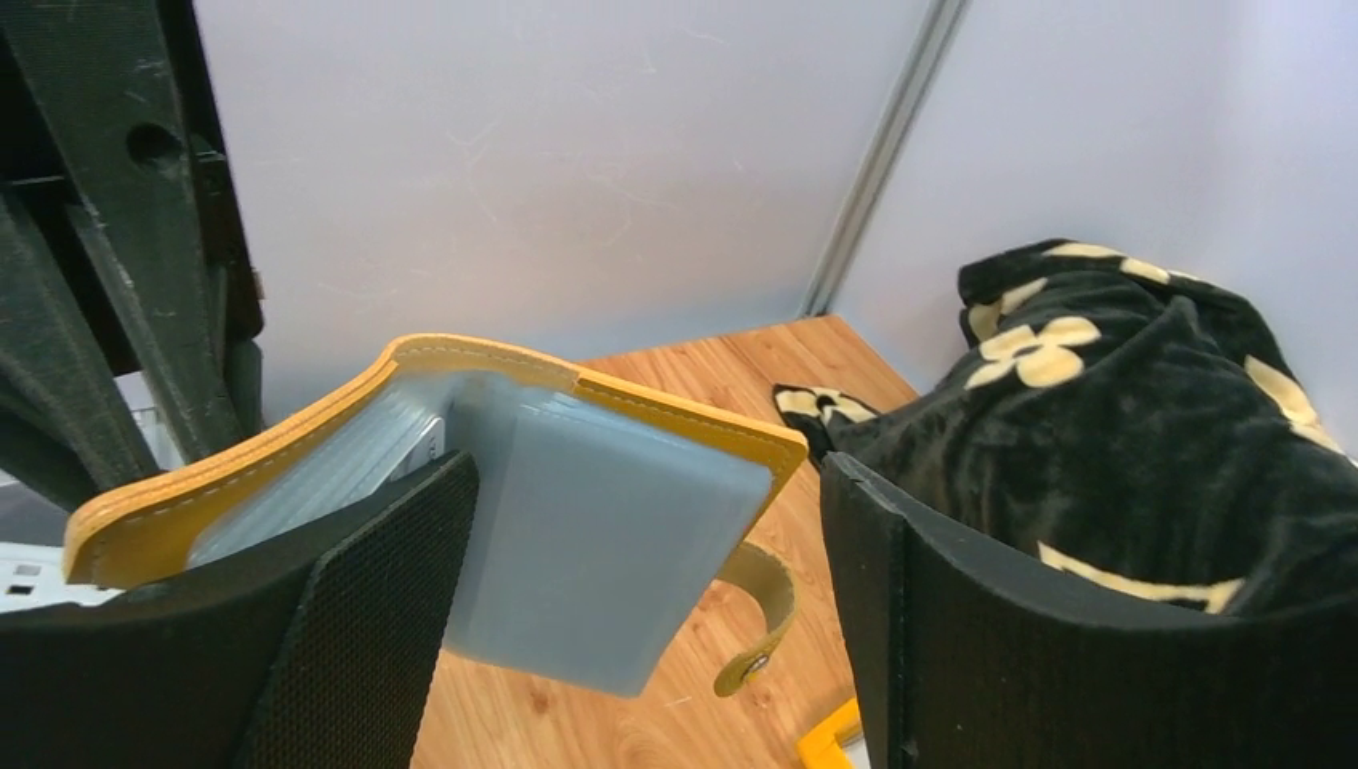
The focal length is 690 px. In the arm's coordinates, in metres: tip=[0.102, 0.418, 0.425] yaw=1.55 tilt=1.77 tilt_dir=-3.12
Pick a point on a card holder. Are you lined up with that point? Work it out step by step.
Card holder: at (634, 479)
Going straight down, the gripper lands at: (645, 471)
Offset right in the picture ≈ -0.002 m
Offset up in the picture ≈ -0.002 m
Picture right, in the arm's axes = (cos(yaw), sin(yaw)) = (cos(1.55), sin(1.55)) = (0.021, 1.000)
Picture up, in the arm's axes = (-sin(yaw), cos(yaw)) = (-1.000, 0.021)
Move = offset right · picture right + offset up · picture up = -0.002 · (0.021, 1.000) + (-0.002) · (-1.000, 0.021) = (0.002, -0.002) m
Goal = tip + move = (0.102, 0.418) + (0.002, -0.002) = (0.104, 0.416) m
Length of the move = √(0.002² + (-0.002)²) = 0.003 m
Lined up (within 0.02 m)? 0.003 < 0.02, so yes
